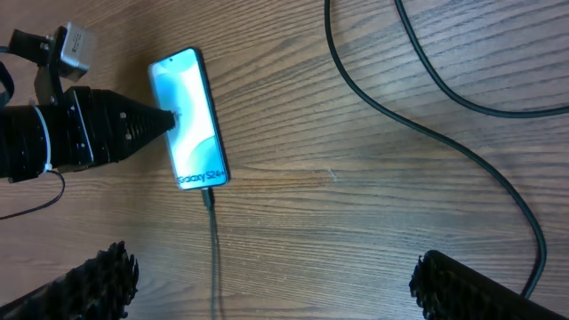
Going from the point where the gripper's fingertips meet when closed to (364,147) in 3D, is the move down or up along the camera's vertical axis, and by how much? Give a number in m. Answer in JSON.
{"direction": "up", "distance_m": 0.046}

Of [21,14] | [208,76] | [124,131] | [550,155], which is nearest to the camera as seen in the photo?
[550,155]

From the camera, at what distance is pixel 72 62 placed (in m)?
0.254

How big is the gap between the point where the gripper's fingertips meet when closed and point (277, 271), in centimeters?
25.5

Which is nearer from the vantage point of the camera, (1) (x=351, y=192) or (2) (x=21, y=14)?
(1) (x=351, y=192)

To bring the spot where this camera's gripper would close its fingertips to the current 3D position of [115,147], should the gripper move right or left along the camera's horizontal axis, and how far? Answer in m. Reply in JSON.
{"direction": "left", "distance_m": 0.152}

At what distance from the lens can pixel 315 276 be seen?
0.311m

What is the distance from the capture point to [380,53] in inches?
9.65

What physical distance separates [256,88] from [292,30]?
6.7 centimetres

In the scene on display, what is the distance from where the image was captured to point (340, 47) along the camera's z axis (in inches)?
10.17

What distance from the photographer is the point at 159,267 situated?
423 millimetres

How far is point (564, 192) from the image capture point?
8.22 inches

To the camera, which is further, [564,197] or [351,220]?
[351,220]

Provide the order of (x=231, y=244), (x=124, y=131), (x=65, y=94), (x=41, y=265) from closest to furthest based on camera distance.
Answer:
(x=65, y=94) < (x=124, y=131) < (x=231, y=244) < (x=41, y=265)

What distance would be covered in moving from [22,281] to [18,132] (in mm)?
632

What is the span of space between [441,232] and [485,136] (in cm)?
8.8

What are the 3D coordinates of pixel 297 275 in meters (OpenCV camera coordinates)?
(0.017, 0.129, 0.321)

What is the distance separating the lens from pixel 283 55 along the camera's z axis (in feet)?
0.929

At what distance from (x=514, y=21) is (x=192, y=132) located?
31.0 cm

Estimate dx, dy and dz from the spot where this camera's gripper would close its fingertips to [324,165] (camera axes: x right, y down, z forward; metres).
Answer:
(0.042, -0.028, 0.190)

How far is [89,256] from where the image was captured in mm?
501

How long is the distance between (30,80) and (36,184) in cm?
19.1

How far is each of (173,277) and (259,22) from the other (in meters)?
0.358

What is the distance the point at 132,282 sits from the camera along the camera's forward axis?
92mm

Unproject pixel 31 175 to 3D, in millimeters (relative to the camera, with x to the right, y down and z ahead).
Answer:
(-206, 14, 235)

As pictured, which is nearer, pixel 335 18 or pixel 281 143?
pixel 335 18

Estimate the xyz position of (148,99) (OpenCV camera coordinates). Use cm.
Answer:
(-17.4, -7.8, 37.3)
